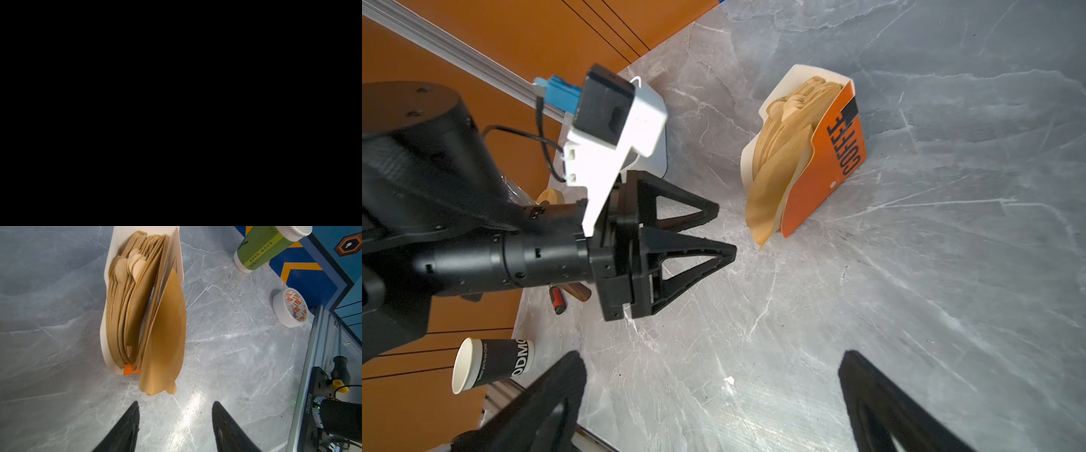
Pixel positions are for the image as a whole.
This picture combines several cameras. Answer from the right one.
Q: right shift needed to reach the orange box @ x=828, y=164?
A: yep
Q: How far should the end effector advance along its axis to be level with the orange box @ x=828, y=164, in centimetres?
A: The orange box @ x=828, y=164 is 16.5 centimeters ahead.
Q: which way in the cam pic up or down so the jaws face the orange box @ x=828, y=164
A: Up.
